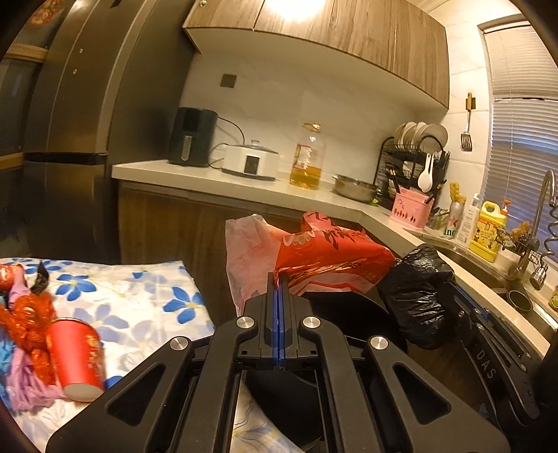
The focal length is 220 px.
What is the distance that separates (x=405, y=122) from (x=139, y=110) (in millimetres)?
1594

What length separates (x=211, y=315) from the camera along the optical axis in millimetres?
889

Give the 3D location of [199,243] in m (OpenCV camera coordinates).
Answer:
(-0.295, 0.056, 0.777)

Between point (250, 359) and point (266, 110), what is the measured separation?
1304mm

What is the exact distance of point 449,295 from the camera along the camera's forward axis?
13.0 cm

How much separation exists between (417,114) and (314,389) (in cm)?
167.1

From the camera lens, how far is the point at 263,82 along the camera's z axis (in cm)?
108.0

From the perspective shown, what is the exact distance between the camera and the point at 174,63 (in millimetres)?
789

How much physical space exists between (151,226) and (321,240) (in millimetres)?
805

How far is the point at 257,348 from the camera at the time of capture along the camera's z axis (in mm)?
71

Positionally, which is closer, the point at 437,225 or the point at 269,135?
the point at 437,225

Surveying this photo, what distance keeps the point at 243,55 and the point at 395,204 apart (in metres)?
1.189

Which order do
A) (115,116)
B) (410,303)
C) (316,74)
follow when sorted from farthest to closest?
(316,74) > (115,116) > (410,303)

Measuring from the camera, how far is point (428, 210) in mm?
682

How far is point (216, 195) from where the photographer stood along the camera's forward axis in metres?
0.730

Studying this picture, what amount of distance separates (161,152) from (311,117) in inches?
35.69

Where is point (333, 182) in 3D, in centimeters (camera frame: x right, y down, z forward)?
(34.9, -28.6, 130.2)

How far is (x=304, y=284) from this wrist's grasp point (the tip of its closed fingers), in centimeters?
1.8

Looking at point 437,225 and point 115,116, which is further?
point 437,225

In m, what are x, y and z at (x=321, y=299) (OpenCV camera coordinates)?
(0.078, 0.128, 0.367)

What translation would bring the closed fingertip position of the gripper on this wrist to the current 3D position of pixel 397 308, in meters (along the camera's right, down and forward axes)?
(0.099, 0.031, 0.019)

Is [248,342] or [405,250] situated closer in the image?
[248,342]

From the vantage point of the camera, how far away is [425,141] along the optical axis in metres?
0.871

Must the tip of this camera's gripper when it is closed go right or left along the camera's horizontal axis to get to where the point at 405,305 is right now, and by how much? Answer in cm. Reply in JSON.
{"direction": "right", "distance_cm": 10.4}

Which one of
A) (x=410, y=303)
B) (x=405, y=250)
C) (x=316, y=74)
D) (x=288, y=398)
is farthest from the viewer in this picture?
(x=316, y=74)

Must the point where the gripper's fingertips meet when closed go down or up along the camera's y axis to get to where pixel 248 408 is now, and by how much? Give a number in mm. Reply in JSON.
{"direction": "down", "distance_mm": 181}

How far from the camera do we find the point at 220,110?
111.2 centimetres
